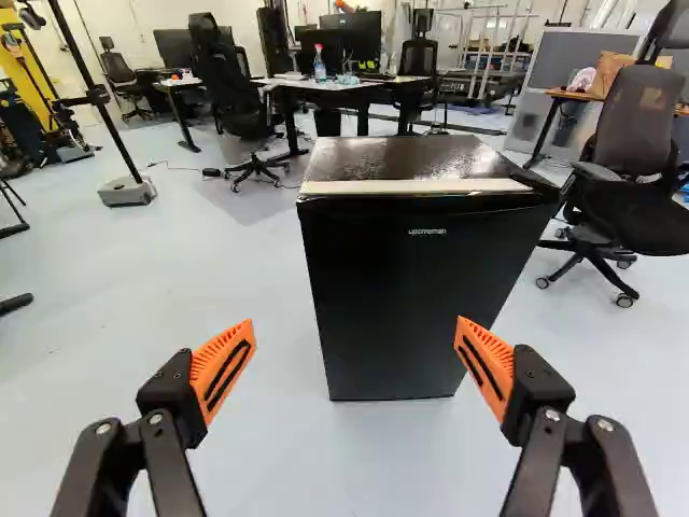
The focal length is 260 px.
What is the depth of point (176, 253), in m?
1.673
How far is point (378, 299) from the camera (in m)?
0.601
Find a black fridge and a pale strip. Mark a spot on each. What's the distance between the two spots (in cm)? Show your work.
Black fridge: pixel (415, 291), depth ≈ 58.6 cm
Pale strip: pixel (415, 187), depth ≈ 47.2 cm
Gap across the image ≈ 20.2 cm
Depth gap = 58.6 - 47.2 = 11.4 cm
Total distance = √(gap across the image² + depth gap²) = √(20.2² + 11.4²) = 23.2 cm
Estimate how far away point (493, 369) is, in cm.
13.2
